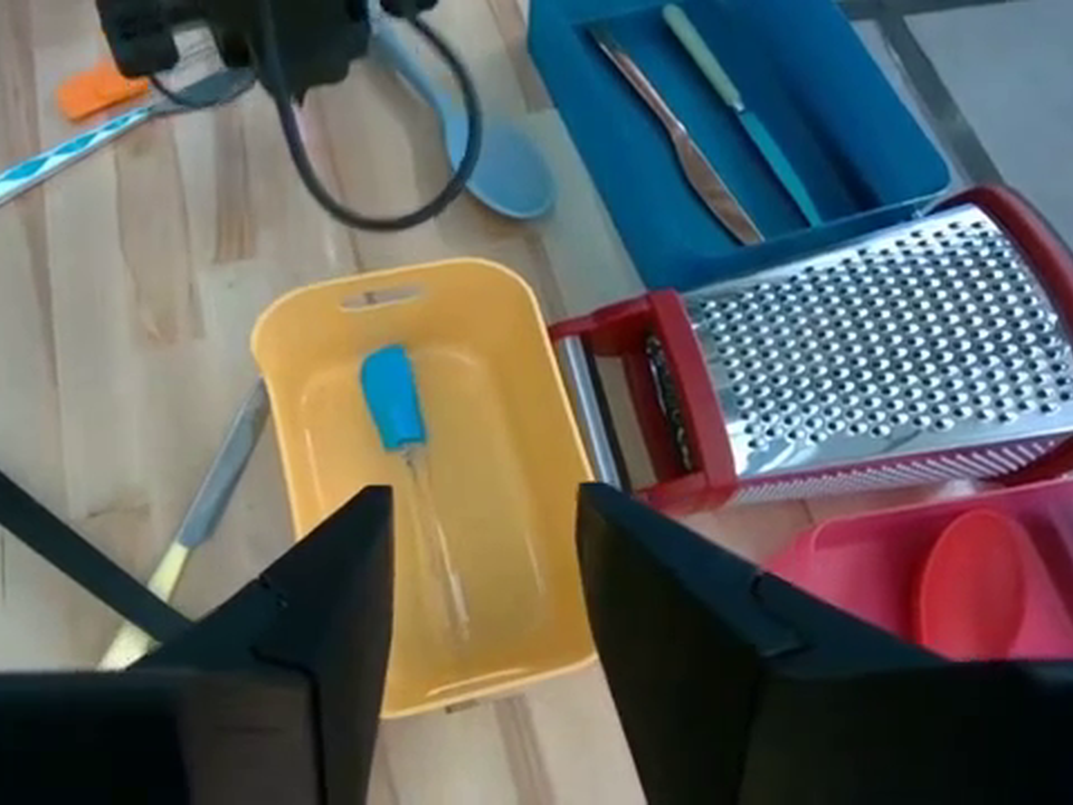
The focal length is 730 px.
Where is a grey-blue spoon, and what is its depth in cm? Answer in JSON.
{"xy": [488, 153], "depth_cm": 47.9}
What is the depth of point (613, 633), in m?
0.089
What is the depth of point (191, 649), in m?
0.062
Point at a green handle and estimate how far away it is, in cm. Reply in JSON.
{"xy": [705, 54], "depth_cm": 52.6}
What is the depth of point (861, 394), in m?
0.344
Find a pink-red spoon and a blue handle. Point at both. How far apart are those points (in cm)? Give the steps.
Pink-red spoon: at (971, 569), depth ≈ 39.0 cm
Blue handle: at (396, 403), depth ≈ 40.8 cm
Difference across the image ≈ 32.4 cm
Depth difference = 40.8 - 39.0 = 1.8 cm
Straight-line distance = sqrt(difference across the image^2 + depth difference^2) = sqrt(32.4^2 + 1.8^2) = 32.4 cm
